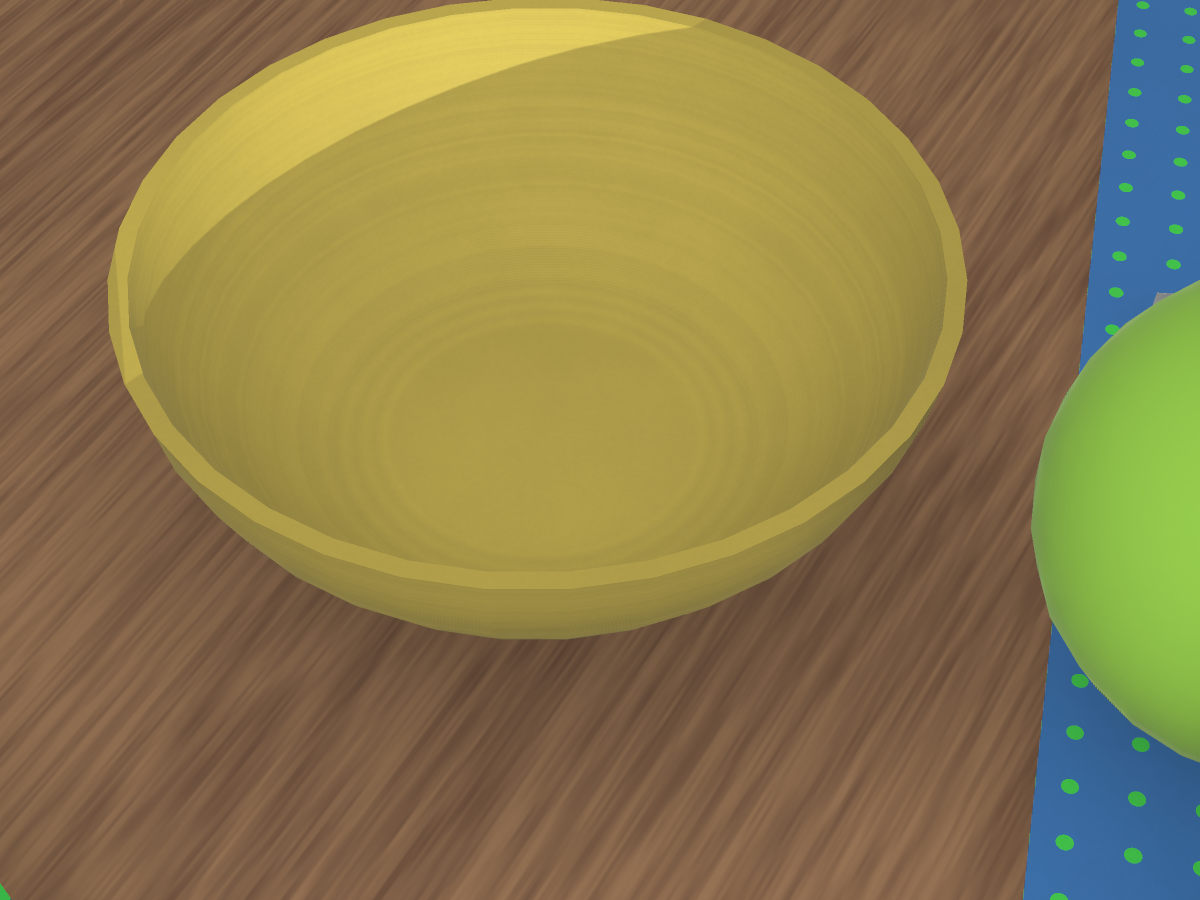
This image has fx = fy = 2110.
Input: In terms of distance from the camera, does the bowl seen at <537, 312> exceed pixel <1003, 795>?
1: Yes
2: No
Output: 1
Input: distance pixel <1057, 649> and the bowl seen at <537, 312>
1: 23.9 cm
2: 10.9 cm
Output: 2
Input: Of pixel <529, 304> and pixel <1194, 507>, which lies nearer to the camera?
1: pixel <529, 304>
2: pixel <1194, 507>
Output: 2
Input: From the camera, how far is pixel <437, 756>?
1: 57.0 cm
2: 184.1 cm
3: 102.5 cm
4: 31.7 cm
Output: 4
